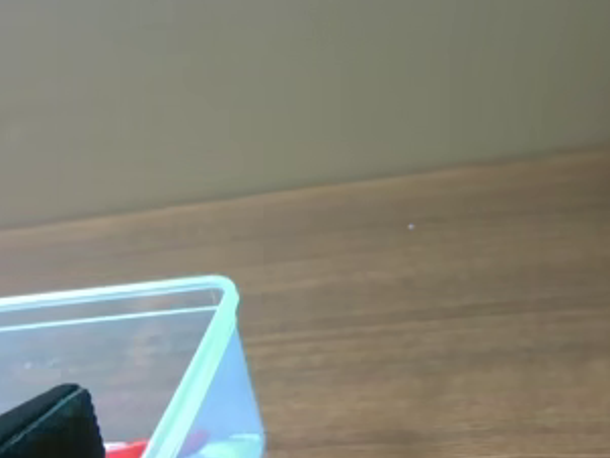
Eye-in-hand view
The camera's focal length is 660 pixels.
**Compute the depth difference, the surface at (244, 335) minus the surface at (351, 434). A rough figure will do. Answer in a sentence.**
From the camera, the surface at (244, 335) is more distant than the surface at (351, 434) by 4 inches.

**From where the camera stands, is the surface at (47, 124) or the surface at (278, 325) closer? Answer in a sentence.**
In this photo, of the surface at (47, 124) and the surface at (278, 325), the one closer to the camera is the surface at (278, 325).

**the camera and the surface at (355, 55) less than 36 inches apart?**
Yes

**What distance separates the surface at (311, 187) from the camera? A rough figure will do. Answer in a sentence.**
The surface at (311, 187) has a depth from the camera of 26 inches.

